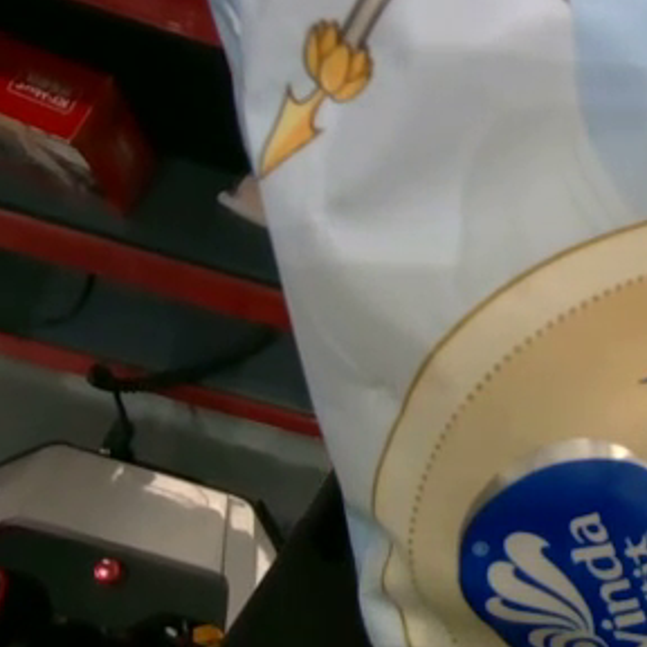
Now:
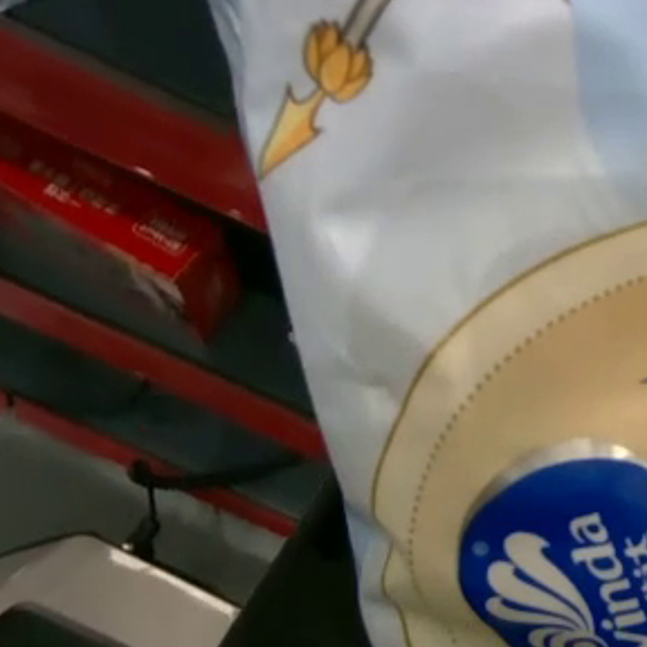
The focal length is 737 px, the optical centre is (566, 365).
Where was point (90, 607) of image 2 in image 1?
[81, 516]
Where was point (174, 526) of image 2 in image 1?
[150, 428]
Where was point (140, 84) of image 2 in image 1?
out of view
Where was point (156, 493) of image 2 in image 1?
[123, 397]
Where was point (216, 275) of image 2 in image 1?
[121, 137]
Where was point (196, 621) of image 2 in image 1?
[190, 516]
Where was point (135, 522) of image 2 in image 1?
[107, 427]
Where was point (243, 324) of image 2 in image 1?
[165, 191]
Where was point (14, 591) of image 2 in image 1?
out of view
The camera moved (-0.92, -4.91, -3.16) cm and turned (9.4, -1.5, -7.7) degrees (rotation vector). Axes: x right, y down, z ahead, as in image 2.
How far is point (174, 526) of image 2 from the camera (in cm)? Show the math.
In image 1: (150, 428)
Lens distortion: small
Corrected for the turn = (150, 428) rotated by (-9.4, 1.5, 7.7) degrees = (154, 494)
Parallax in y = 494 - 526 = -32 px
Pixels from centre = 494 - 365 = 129 px
Depth = (focal length * move down - pixels from centre * move ahead) / parallax = (737 * (-4.91) - 129 * (-3.16)) / (-32) = (-3618.67 - (-407.64)) / (-32) = -3211.03 / (-32) = 100.3 cm
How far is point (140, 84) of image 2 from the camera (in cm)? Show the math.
In image 1: out of view, so can't triangulate
Depth by eye ≈ 31.7 cm
